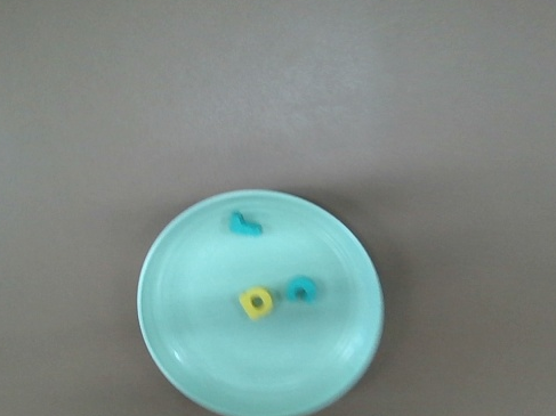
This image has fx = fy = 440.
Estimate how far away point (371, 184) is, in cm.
35.1
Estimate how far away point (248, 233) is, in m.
0.353
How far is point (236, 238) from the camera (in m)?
0.360
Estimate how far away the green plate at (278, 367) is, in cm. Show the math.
True size ~ 19.8 cm
Opposite edges: (138, 306), (383, 306)
Apparent size = 383 - 138 = 245 px
Distance from the camera = focal length * true size / apparent size = 440 * 19.8 / 245 = 35.6 cm
